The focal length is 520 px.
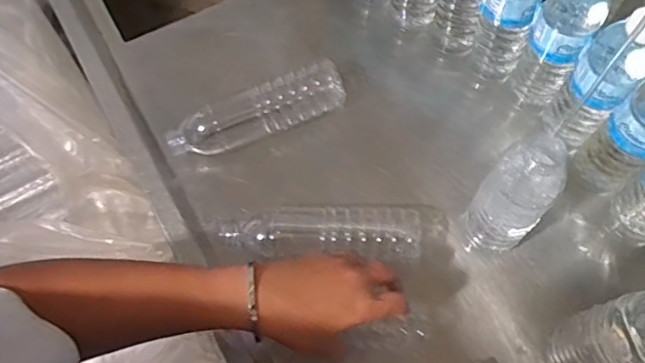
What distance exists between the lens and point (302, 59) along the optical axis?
0.73 m

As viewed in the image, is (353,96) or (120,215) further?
(120,215)

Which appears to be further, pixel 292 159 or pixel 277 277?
pixel 292 159

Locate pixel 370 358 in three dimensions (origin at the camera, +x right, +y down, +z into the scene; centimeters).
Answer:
(5.0, 17.6, 52.4)

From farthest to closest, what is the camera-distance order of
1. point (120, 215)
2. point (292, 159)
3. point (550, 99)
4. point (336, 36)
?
1. point (120, 215)
2. point (336, 36)
3. point (292, 159)
4. point (550, 99)

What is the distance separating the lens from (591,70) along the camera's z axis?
477 mm

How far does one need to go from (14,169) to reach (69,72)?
226 mm

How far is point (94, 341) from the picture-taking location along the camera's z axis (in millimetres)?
409

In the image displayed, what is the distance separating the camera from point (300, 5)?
0.73m

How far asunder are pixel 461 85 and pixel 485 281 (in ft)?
0.92

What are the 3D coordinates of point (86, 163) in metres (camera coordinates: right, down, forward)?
(-0.330, -0.026, 0.772)

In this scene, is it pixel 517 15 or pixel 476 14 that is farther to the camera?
pixel 476 14

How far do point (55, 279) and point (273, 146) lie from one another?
0.30m

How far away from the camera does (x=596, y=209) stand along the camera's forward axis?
0.59m

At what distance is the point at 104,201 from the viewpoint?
2.611ft

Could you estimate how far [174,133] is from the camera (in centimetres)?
60.5

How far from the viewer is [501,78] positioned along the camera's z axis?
0.64m

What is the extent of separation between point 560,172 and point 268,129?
334mm

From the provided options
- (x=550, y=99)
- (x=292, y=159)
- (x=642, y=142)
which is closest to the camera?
(x=642, y=142)

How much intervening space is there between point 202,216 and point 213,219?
1.3 cm

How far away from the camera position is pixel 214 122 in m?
0.60

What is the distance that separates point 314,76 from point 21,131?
20.69 inches

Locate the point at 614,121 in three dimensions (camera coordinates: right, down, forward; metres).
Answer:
(0.287, -0.059, 0.485)
